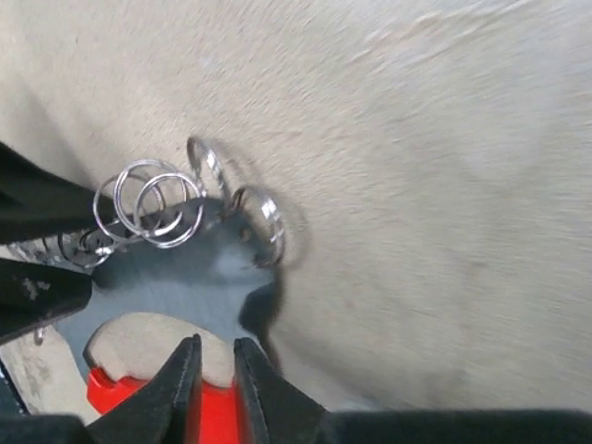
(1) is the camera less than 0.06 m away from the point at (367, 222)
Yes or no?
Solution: No
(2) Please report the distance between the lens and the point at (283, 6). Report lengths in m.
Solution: 0.131
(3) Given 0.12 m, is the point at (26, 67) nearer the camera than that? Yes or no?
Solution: No
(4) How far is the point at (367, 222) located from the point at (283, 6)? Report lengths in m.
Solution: 0.056
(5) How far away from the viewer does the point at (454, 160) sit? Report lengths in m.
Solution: 0.117
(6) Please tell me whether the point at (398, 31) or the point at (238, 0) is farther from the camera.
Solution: point at (238, 0)
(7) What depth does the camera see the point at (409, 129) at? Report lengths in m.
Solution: 0.120
